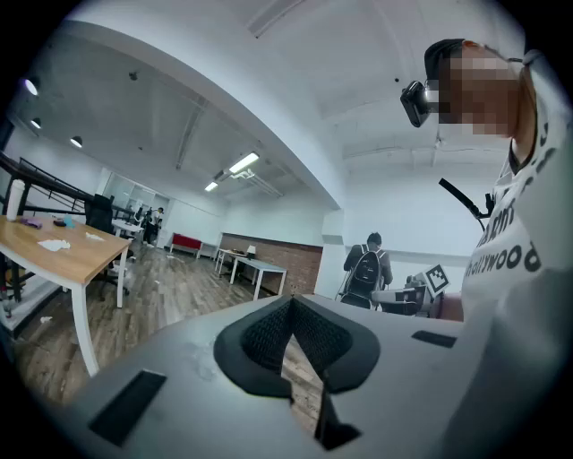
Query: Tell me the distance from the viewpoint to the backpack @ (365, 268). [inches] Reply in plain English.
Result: Looking through the camera, the backpack @ (365, 268) is about 49.4in away.
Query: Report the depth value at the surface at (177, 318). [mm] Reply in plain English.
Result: Seen from the camera, the surface at (177, 318) lies at a depth of 1158mm.
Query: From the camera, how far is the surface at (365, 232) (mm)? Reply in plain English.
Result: The estimated depth of the surface at (365, 232) from the camera is 2231mm.
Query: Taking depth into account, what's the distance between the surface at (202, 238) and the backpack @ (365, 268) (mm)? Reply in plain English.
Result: The distance of the surface at (202, 238) from the backpack @ (365, 268) is about 6542mm.
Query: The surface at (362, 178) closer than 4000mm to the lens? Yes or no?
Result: yes
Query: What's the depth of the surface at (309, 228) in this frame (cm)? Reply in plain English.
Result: In camera coordinates, the surface at (309, 228) has a depth of 314.7cm.
